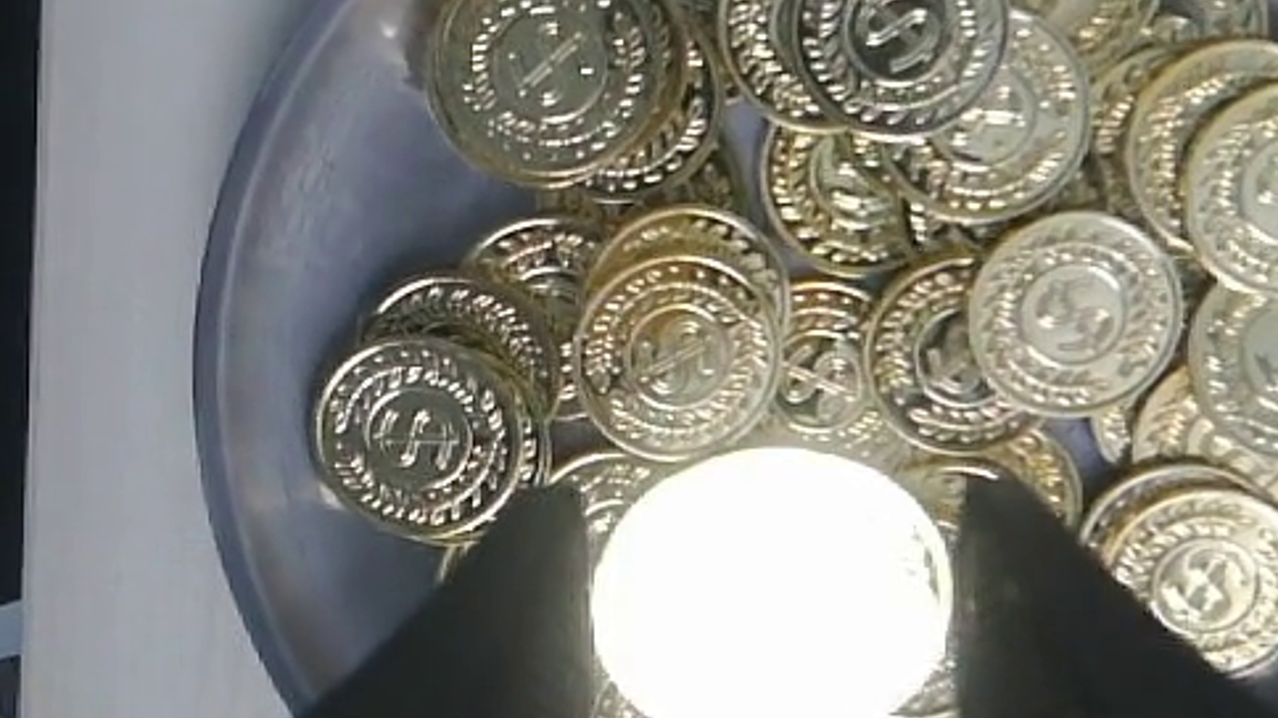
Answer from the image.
Imagine someone sliding the plate seen at (304,183) over to the gold coins. Right or left, in the image?
(A) right (B) left
A
For reaching the plate seen at (304,183), does the gold coins go up or down in the picture?
(A) down (B) up
B
Does the width of the gold coins fall short of 1.8 centimeters?
(A) Yes (B) No
B
